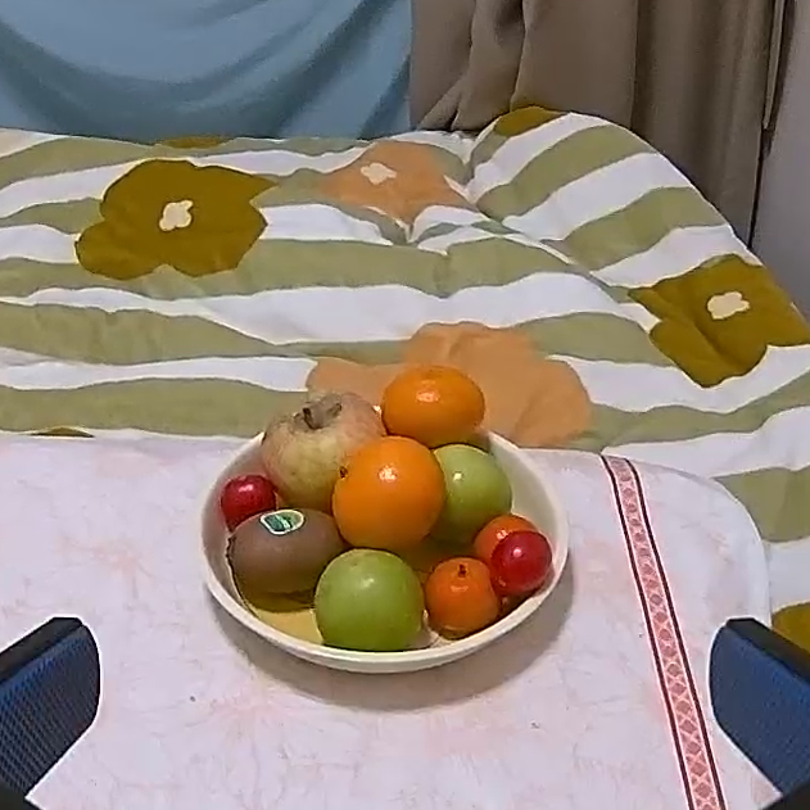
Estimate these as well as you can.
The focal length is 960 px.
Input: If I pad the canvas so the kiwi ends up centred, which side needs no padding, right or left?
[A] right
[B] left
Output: A
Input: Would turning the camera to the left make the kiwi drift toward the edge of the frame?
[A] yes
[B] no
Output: B
